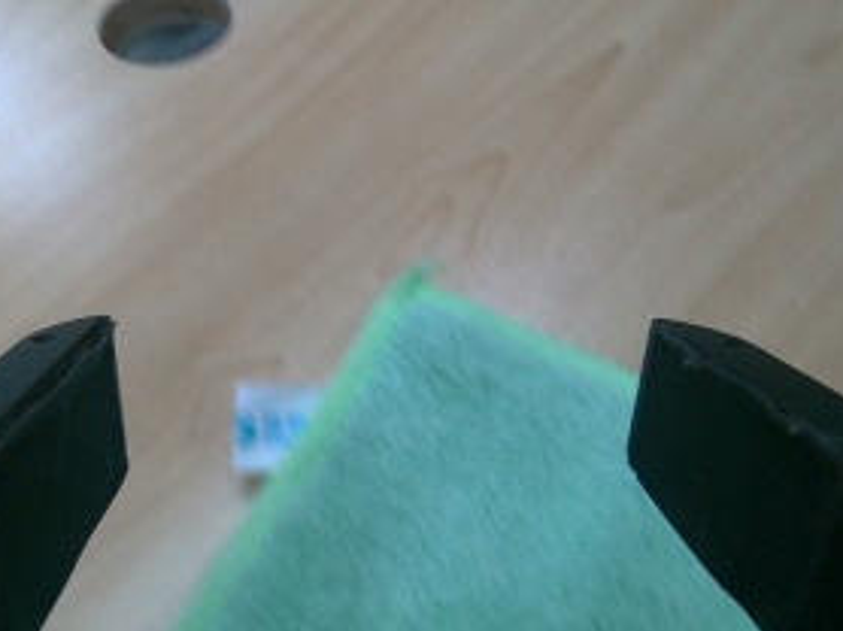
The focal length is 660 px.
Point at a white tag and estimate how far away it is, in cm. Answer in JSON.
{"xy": [271, 404], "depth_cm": 16.9}
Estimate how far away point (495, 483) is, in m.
0.158
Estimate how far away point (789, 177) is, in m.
0.200
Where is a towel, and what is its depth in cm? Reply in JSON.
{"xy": [456, 583], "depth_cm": 14.8}
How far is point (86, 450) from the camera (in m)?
0.089
